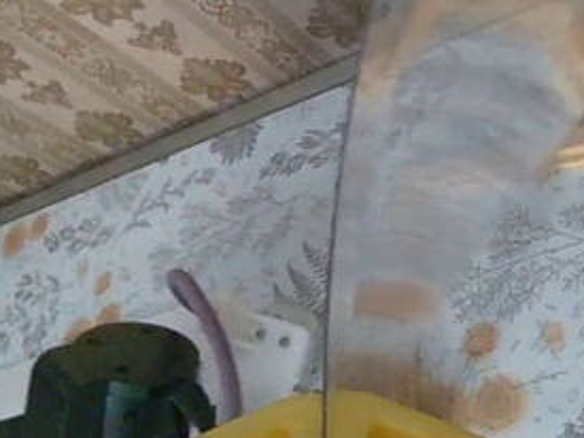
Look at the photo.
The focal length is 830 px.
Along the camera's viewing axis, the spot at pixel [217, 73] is 716 mm out.
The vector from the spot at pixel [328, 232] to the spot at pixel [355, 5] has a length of 177 mm.
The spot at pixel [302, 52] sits 687 mm from the camera.
